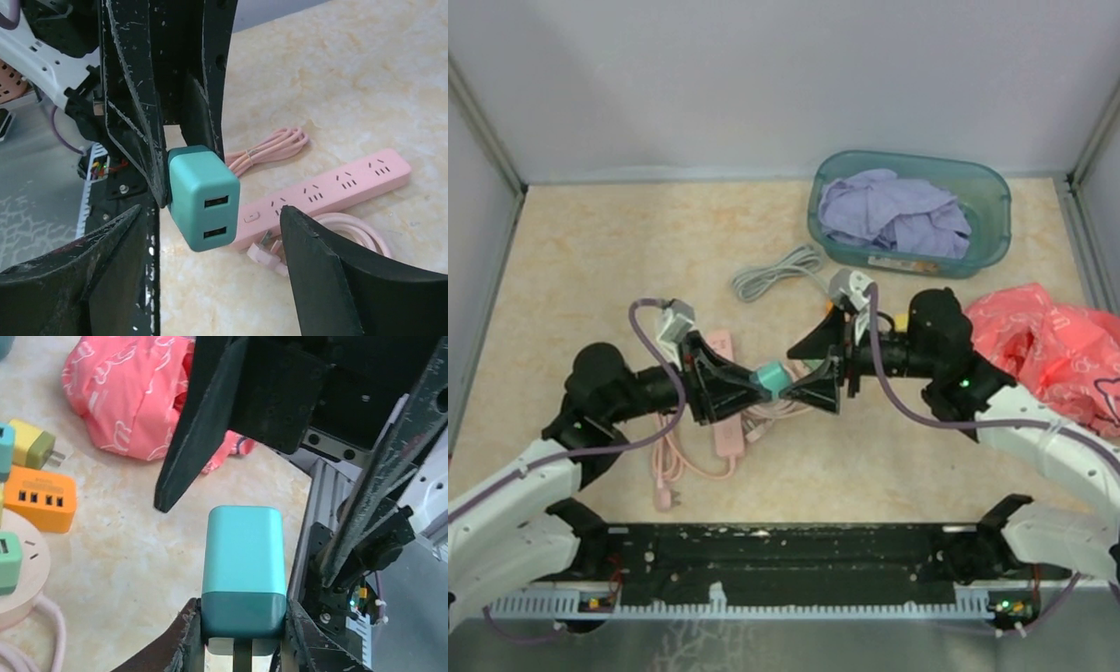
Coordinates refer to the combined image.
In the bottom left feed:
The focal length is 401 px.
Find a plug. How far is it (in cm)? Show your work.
Location: (243, 572)
Edges: (201, 599), (287, 602)
Span in pixels = sqrt((287 - 201)^2 + (602 - 599)^2) = 86 px
Physical span: about 2.6 cm
Depth = focal length * physical span / span in pixels = 401 * 2.6 / 86 = 12.1 cm
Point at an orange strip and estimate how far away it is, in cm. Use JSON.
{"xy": [37, 501], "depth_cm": 35.6}
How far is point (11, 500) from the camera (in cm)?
34.2
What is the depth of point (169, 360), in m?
0.454
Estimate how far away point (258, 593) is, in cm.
12.2
